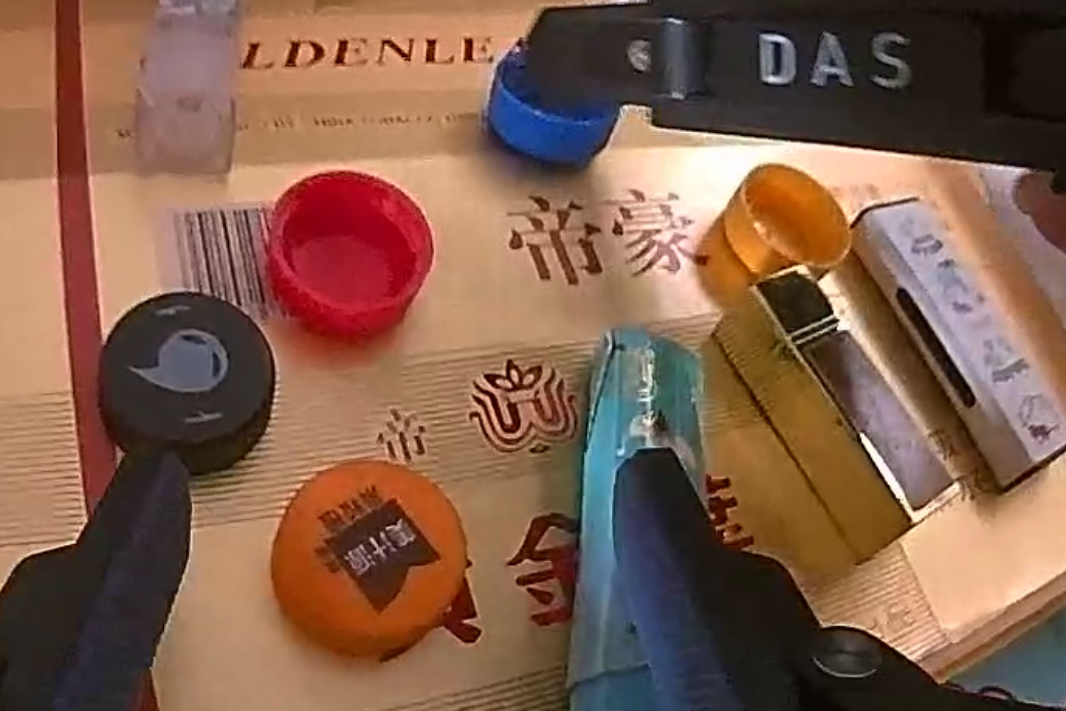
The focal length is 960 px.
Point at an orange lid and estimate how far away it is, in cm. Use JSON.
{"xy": [369, 552], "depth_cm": 13.8}
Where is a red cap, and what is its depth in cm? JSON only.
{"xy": [352, 243], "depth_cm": 18.4}
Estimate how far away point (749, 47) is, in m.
0.109
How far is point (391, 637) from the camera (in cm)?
13.3
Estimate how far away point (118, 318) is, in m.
0.166
